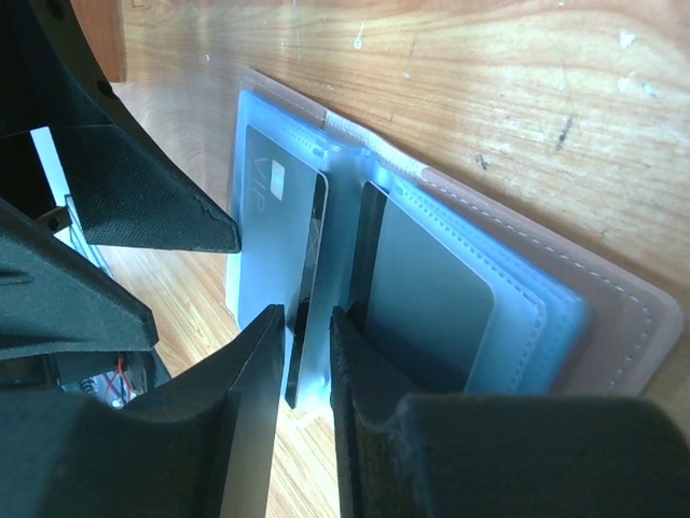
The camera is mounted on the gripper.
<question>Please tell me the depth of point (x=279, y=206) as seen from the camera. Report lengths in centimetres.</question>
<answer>14.8 centimetres from the camera.</answer>
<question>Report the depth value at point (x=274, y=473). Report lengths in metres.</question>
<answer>Maybe 0.224 metres.</answer>
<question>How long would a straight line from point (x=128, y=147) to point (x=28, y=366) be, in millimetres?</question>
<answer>~313 millimetres</answer>
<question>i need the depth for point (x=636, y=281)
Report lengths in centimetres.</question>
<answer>It's about 8.3 centimetres away.</answer>
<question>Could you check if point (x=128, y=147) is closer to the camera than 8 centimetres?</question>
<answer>Nope</answer>
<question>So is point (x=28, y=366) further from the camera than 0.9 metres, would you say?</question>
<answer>Nope</answer>
